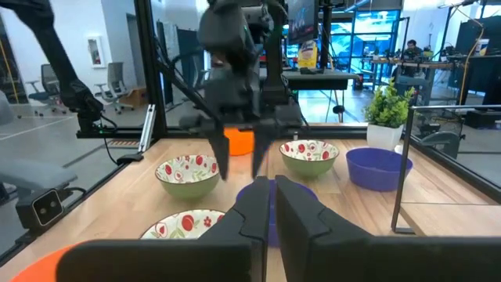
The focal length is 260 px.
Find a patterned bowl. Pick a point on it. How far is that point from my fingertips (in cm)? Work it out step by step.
Where the fingertips would meet: pixel (273, 186), depth ~ 10.9 cm
Patterned bowl: pixel (317, 153), depth ~ 55.1 cm
Forward = object depth - fingertip depth = 55.1 - 10.9 = 44.2 cm
Right of the fingertips ~ 13.9 cm
Down from the fingertips ~ 0.4 cm
Distance = sqrt(forward**2 + right**2 + down**2) = sqrt(44.2**2 + 13.9**2 + 0.4**2) = 46.3 cm
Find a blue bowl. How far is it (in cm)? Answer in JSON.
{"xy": [378, 157], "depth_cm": 52.4}
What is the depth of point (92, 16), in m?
3.748
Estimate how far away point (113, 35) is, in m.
3.955
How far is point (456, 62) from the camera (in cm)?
346.0
